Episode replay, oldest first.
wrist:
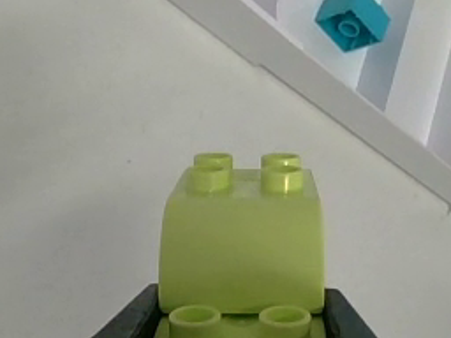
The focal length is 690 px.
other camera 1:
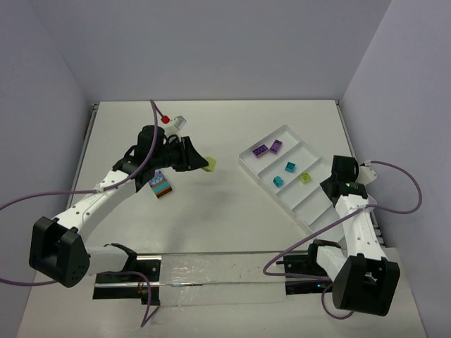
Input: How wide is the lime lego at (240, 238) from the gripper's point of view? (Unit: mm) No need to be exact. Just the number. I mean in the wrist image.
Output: 31
